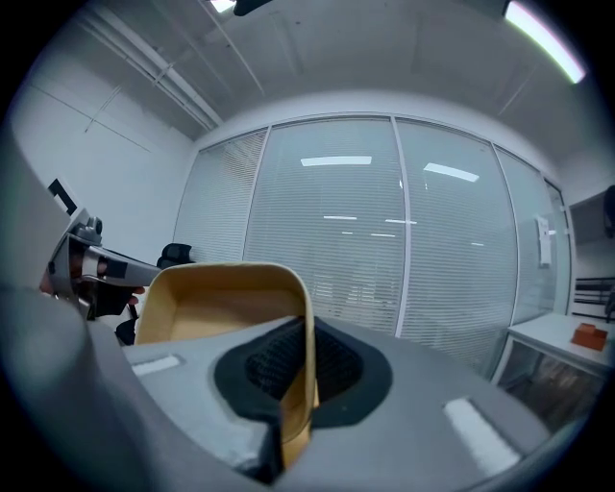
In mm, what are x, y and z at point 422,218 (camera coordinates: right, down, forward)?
(716, -162, 774)

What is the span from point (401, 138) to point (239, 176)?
137.7 centimetres

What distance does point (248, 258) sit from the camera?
1.03 metres

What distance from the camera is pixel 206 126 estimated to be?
137.1 centimetres

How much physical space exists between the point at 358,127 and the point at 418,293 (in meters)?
1.30

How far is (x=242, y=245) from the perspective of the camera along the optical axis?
1.04 m

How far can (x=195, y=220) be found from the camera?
122.8cm

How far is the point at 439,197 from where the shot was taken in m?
0.76

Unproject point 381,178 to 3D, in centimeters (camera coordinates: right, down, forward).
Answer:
(49.3, -44.5, 87.1)

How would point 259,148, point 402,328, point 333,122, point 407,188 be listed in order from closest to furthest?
point 402,328
point 407,188
point 333,122
point 259,148

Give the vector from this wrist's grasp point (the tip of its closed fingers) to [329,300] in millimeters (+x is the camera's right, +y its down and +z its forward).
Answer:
(133, 294, 753)

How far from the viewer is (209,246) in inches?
44.80

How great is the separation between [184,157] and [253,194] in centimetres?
149.9

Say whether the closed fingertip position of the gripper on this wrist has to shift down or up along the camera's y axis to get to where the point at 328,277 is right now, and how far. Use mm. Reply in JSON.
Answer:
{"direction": "down", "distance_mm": 151}

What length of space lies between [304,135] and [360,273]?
1.19 metres

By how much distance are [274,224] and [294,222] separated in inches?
5.99

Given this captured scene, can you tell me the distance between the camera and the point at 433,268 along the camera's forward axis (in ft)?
2.36

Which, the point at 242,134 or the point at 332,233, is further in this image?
the point at 242,134

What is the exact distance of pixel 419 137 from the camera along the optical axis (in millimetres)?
830

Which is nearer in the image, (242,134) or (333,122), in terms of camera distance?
(333,122)

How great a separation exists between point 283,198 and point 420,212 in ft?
3.06

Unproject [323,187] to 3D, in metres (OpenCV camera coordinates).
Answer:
(0.101, -0.390, 0.962)

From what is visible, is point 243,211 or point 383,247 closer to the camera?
point 383,247

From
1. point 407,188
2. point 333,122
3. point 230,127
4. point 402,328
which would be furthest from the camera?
point 230,127

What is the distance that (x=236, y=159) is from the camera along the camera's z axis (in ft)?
3.94

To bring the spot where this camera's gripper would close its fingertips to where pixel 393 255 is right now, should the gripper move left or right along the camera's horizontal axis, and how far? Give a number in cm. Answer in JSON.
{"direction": "right", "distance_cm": 51.6}

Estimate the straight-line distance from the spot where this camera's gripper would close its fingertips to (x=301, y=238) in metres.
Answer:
0.85
